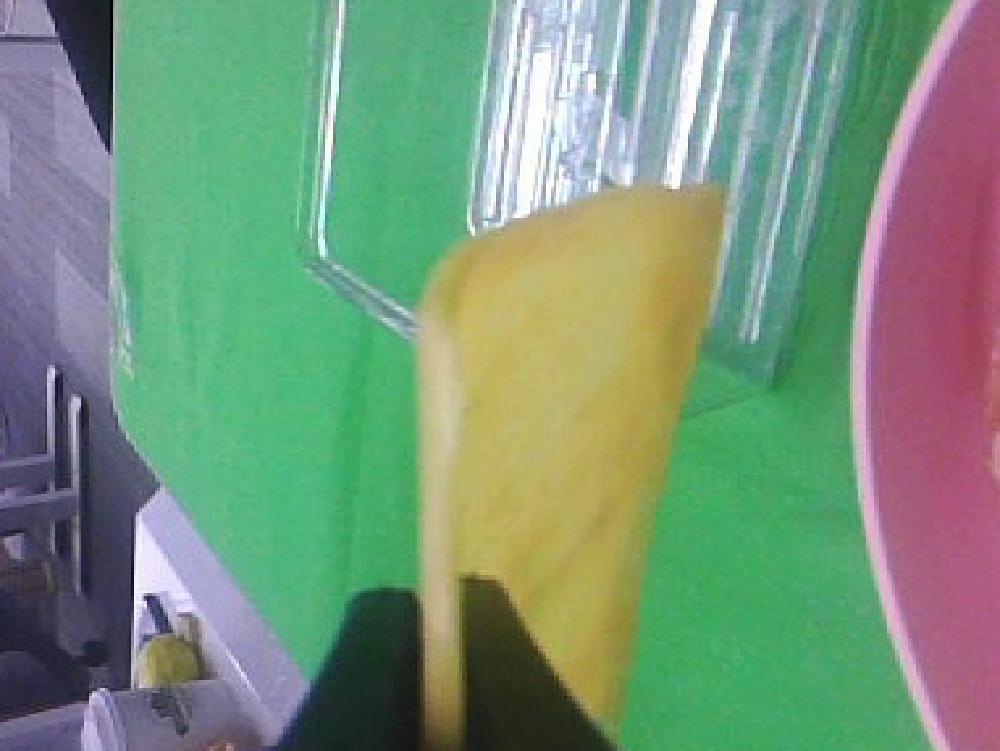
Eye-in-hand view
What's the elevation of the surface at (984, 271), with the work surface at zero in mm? 21 mm
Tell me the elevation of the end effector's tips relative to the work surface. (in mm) 147 mm
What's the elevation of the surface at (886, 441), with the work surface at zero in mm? 33 mm
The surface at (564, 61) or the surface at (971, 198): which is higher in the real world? the surface at (971, 198)
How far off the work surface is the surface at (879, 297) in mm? 34 mm
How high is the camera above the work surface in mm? 206 mm
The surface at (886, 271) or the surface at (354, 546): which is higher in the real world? the surface at (886, 271)
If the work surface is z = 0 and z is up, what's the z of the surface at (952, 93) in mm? 31 mm
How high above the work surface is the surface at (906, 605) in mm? 34 mm
